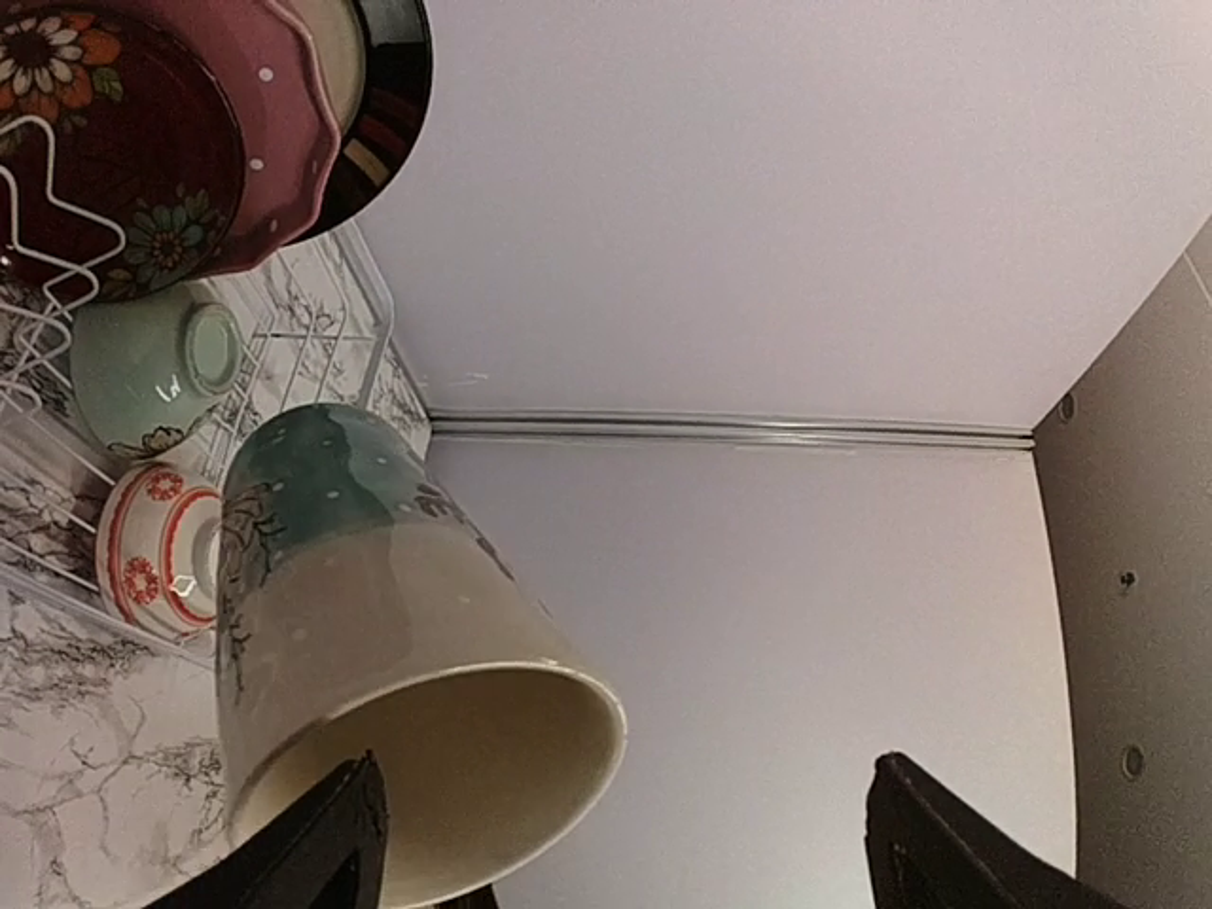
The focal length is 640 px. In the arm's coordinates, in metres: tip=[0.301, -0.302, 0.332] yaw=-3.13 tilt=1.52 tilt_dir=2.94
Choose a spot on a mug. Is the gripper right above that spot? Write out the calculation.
Mug: at (381, 633)
Going straight down, the gripper lands at: (273, 756)
Error right in the picture ≈ 0.025 m
Error up in the picture ≈ 0.008 m
Picture right, in the arm's axes = (cos(yaw), sin(yaw)) = (cos(-3.13), sin(-3.13)) = (-1.000, -0.012)
Picture up, in the arm's axes = (-sin(yaw), cos(yaw)) = (0.012, -1.000)
Move = error right × picture right + error up × picture up = 0.025 × (-1.000, -0.012) + 0.008 × (0.012, -1.000) = (-0.025, -0.008) m
Target = tip + move = (0.301, -0.302) + (-0.025, -0.008) = (0.276, -0.310) m
Distance to move = √((-0.025)² + (-0.008)²) = 0.026 m
Lined up (within 0.02 m)? 0.026 ≥ 0.02, so no
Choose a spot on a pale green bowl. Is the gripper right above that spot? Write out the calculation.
Pale green bowl: at (154, 358)
Going straight down, the gripper lands at: (273, 756)
Error right in the picture ≈ 0.193 m, after correcting for the viewing angle (in raw pixels, the point is left of the landing spot)
Error up in the picture ≈ -0.011 m, after correcting for the viewing angle (in raw pixels, the point is above the landing spot)
Picture right, in the arm's axes = (cos(yaw), sin(yaw)) = (cos(-3.13), sin(-3.13)) = (-1.000, -0.012)
Picture up, in the arm's axes = (-sin(yaw), cos(yaw)) = (0.012, -1.000)
Move = error right × picture right + error up × picture up = 0.193 × (-1.000, -0.012) + (-0.011) × (0.012, -1.000) = (-0.193, 0.009) m
Target = tip + move = (0.301, -0.302) + (-0.193, 0.009) = (0.108, -0.293) m
Distance to move = √((-0.193)² + 0.009²) = 0.193 m
Lined up (within 0.02 m)? 0.193 ≥ 0.02, so no
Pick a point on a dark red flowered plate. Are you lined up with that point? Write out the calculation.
Dark red flowered plate: at (148, 150)
Going straight down, the gripper lands at: (273, 756)
Error right in the picture ≈ 0.191 m, after correcting for the viewing angle (in raw pixels, the point is left of the landing spot)
Error up in the picture ≈ 0.093 m
Picture right, in the arm's axes = (cos(yaw), sin(yaw)) = (cos(-3.13), sin(-3.13)) = (-1.000, -0.012)
Picture up, in the arm's axes = (-sin(yaw), cos(yaw)) = (0.012, -1.000)
Move = error right × picture right + error up × picture up = 0.191 × (-1.000, -0.012) + 0.093 × (0.012, -1.000) = (-0.190, -0.095) m
Target = tip + move = (0.301, -0.302) + (-0.190, -0.095) = (0.111, -0.397) m
Distance to move = √((-0.190)² + (-0.095)²) = 0.212 m
Lined up (within 0.02 m)? 0.212 ≥ 0.02, so no
